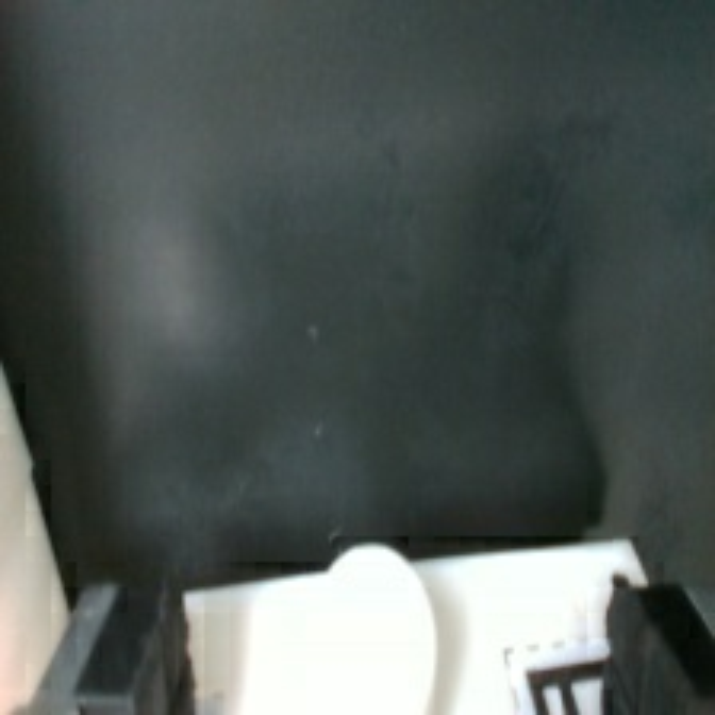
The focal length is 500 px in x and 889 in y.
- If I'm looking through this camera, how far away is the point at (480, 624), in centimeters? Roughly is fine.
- 9 centimeters
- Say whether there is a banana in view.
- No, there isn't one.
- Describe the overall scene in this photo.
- A dark, mostly plain surface with a few small pale specks fills most of the view. Along the bottom are bright white items, one with a rounded top and one with part of a black-and-white pattern, with dark gripper fingers at both lower corners. Another pale object is partly visible at the left edge.
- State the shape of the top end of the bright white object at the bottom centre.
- Its top end is rounded, like a dome.
